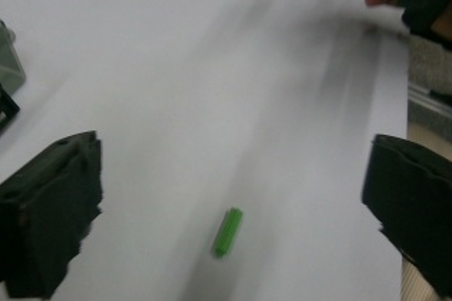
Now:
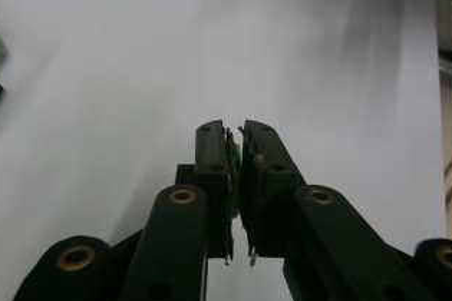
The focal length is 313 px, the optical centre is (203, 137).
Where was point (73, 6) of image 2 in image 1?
[86, 40]
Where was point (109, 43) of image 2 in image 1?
[114, 74]
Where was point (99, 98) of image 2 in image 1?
[101, 120]
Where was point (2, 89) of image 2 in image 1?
[17, 108]
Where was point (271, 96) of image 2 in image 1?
[253, 128]
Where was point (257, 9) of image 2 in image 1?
[247, 51]
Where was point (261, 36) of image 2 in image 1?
[248, 75]
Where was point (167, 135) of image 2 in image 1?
[157, 156]
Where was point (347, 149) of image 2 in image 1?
[318, 179]
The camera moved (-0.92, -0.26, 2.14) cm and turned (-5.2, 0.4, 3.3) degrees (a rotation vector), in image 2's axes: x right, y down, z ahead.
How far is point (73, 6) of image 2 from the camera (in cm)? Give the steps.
Match in image 1: (86, 40)
Lens distortion: small
With the camera's turn undone = (86, 40) rotated by (5.2, -0.4, -3.3) degrees = (73, 15)
Parallax in y = 15 - 6 = 9 px, too small to triangulate
Depth ~ 18.7 cm
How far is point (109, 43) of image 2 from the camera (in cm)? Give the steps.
Match in image 1: (114, 74)
Lens distortion: small
With the camera's turn undone = (114, 74) rotated by (5.2, -0.4, -3.3) degrees = (105, 49)
Parallax in y = 49 - 43 = 6 px, too small to triangulate
Depth ~ 17.8 cm
